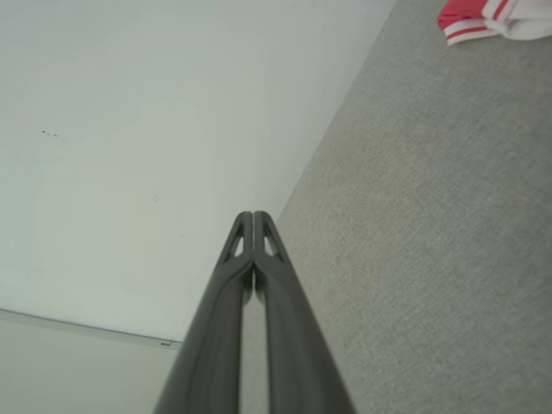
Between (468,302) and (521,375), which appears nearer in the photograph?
(521,375)

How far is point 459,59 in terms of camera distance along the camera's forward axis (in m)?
0.210

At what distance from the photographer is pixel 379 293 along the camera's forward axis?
216 millimetres

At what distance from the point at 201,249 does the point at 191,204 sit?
0.158m

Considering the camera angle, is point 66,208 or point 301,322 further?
point 66,208

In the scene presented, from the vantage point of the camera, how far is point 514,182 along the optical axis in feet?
0.505

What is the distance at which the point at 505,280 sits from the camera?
146 mm

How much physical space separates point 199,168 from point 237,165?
90 mm

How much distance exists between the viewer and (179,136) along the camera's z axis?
0.602 m

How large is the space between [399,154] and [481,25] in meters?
0.099

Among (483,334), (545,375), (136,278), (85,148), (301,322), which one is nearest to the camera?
(301,322)

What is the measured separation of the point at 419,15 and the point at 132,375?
1.243 metres

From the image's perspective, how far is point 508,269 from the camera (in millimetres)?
146

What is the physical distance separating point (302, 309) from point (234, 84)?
56.0 centimetres

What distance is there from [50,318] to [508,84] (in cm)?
130.9

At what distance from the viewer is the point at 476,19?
0.199 metres

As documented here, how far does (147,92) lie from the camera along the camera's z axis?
21.40 inches

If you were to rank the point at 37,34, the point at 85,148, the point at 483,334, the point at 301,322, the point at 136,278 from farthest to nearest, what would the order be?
the point at 136,278, the point at 85,148, the point at 37,34, the point at 483,334, the point at 301,322

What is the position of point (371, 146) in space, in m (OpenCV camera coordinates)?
(0.091, -0.059, 0.278)

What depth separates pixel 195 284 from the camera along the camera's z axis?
88.5cm

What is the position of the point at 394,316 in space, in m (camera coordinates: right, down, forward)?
(0.080, 0.074, 0.198)

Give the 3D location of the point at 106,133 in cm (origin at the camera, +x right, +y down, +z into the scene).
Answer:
(-37.5, -16.3, 58.4)

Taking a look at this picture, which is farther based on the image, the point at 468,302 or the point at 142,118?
the point at 142,118
